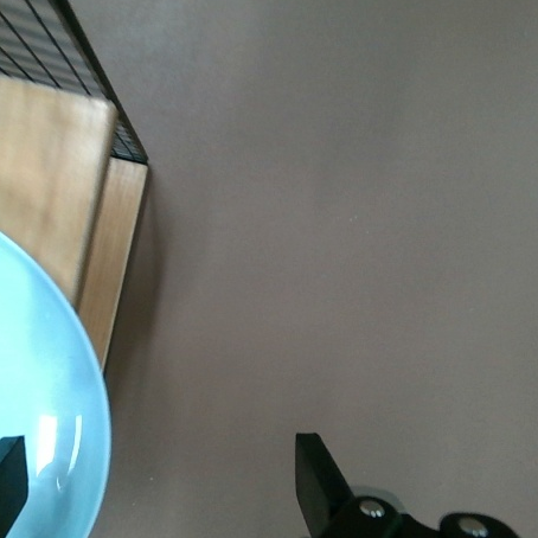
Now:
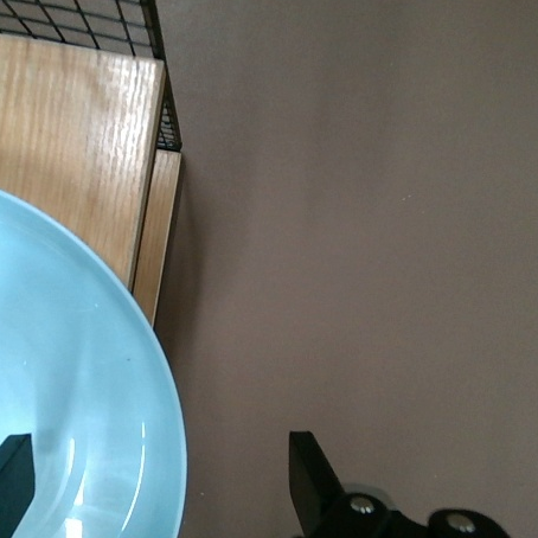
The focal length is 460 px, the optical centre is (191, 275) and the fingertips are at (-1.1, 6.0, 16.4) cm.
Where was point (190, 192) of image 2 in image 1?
[154, 201]
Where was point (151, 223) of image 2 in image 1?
[114, 229]
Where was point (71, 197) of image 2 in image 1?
[28, 215]
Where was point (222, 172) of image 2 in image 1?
[185, 184]
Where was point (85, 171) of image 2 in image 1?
[42, 193]
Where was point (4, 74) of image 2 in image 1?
out of view
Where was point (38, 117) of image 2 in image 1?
[2, 144]
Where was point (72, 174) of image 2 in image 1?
[30, 195]
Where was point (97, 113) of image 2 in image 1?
[54, 143]
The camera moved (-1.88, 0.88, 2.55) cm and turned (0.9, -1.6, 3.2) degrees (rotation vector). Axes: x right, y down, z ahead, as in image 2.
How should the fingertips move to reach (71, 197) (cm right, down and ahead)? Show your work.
Same point in image 1: (28, 215)
Lens distortion: small
With the camera's turn undone = (28, 215) rotated by (-0.9, 1.6, -3.2) degrees = (40, 232)
Parallax in y = 232 - 197 = 35 px
Pixels from centre = 232 - 275 = -43 px
Depth = (focal length × move down - pixels from centre × move ahead) / parallax = (460 × 0.88 - (-43) × 2.55) / 35 = (404.8 - (-109.65)) / 35 = 514.45 / 35 = 14.7 cm
Right of the camera = (x - centre x) × depth / focal length = (71 - 191) × 14.7 / 460 = -3.8 cm
Down from the camera = (y - centre y) × depth / focal length = (197 - 275) × 14.7 / 460 = -2.5 cm
Offset = (right, down, depth) - fingertips = (-3.8, -2.5, 14.7) - (-1.1, 6.0, 16.4) = (-2.7, -8.5, -1.7) cm
Between the fingers? no
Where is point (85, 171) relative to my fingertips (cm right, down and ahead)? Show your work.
Same point in image 1: (42, 193)
Lens distortion: small
With the camera's turn undone = (42, 193) rotated by (-0.9, 1.6, -3.2) degrees = (52, 209)
Parallax in y = 209 - 171 = 38 px
Pixels from centre = 209 - 275 = -66 px
Depth = (focal length × move down - pixels from centre × move ahead) / parallax = (460 × 0.88 - (-66) × 2.55) / 38 = (404.8 - (-168.3)) / 38 = 573.1 / 38 = 15.1 cm
Right of the camera = (x - centre x) × depth / focal length = (85 - 191) × 15.1 / 460 = -3.5 cm
Down from the camera = (y - centre y) × depth / focal length = (171 - 275) × 15.1 / 460 = -3.4 cm
Offset = (right, down, depth) - fingertips = (-3.5, -3.4, 15.1) - (-1.1, 6.0, 16.4) = (-2.4, -9.4, -1.3) cm
Between the fingers? no
